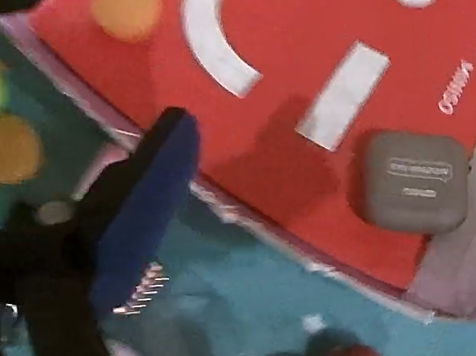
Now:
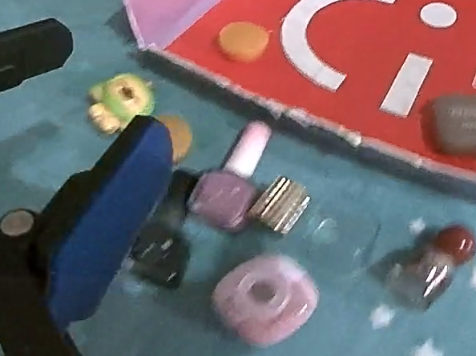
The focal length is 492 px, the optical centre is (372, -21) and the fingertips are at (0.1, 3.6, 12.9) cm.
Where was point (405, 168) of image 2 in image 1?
[299, 265]
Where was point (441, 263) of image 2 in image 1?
out of view
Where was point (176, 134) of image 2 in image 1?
[21, 149]
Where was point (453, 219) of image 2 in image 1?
[364, 326]
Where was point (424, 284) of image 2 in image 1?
out of view
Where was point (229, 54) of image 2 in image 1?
[104, 27]
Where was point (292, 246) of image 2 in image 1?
[143, 328]
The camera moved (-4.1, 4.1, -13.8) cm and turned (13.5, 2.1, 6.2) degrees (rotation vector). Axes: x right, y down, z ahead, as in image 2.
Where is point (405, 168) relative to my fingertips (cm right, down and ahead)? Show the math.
Match in image 1: (299, 265)
Lens distortion: large, but it has little effect on this depth
With the camera's turn undone = (299, 265) rotated by (-13.5, -2.1, -6.2) degrees = (309, 460)
Shift in y = 460 - 168 = 292 px
Pixels from centre = 460 - (-21) = 481 px
Depth = (focal length * move down - pixels from centre * move ahead) / shift = (492 * 4.1 - 481 * (-13.8)) / 292 = (2017.2 - (-6637.8)) / 292 = 8655 / 292 = 29.6 cm
Right of the camera ~ 2.1 cm
Down from the camera ~ 12.1 cm
Offset = (right, down, depth) - fingertips = (2.1, 12.1, 29.6) - (0.1, 3.6, 12.9) = (2.0, 8.5, 16.7) cm
Is that point where the fingertips would close? no
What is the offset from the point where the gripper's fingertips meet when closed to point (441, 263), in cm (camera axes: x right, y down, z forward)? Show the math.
Match in image 1: out of view, so can't triangulate
Depth ~ 23.0 cm
Right of the camera ~ 3.7 cm
Down from the camera ~ 15.2 cm
Offset = (right, down, depth) - fingertips = (3.7, 15.2, 23.0) - (0.1, 3.6, 12.9) = (3.6, 11.6, 10.1) cm
Is that point where the fingertips would close? no
